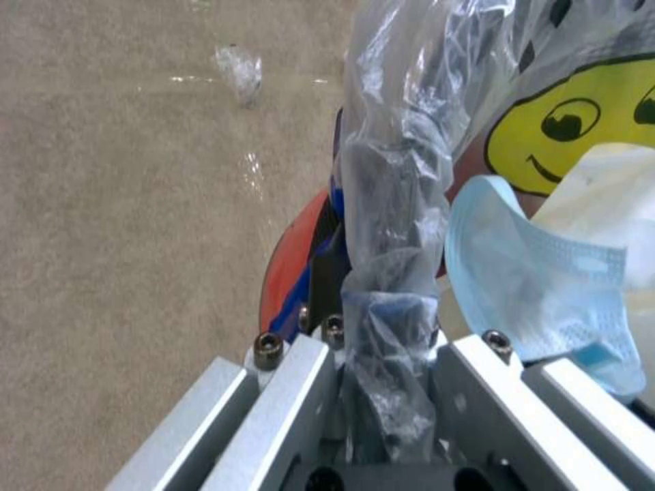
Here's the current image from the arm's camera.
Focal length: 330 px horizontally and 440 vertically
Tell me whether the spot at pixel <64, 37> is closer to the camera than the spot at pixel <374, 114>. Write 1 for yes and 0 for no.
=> 0
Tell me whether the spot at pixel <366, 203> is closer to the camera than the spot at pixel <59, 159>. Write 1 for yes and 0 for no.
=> 1
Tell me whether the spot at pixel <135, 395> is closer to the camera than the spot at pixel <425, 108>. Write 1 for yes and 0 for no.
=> 0
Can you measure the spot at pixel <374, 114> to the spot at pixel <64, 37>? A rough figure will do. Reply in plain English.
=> Straight-line distance, the spot at pixel <374, 114> to the spot at pixel <64, 37>: 68 centimeters.
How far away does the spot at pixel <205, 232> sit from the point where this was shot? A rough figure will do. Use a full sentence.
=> The picture puts the spot at pixel <205, 232> at a depth of 55 centimeters.
